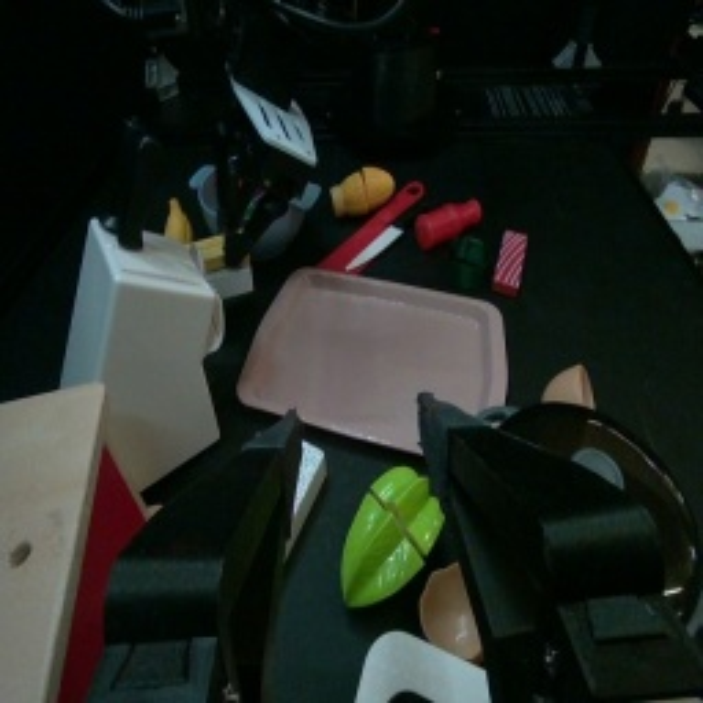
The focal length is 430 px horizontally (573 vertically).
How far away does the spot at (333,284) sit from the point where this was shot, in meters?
0.50 m.

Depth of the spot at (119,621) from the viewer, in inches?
3 in.

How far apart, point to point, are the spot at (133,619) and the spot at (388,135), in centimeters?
70 cm.

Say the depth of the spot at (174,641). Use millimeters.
69 mm.

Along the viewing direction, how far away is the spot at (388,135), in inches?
28 in.

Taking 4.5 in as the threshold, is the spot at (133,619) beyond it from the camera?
No.

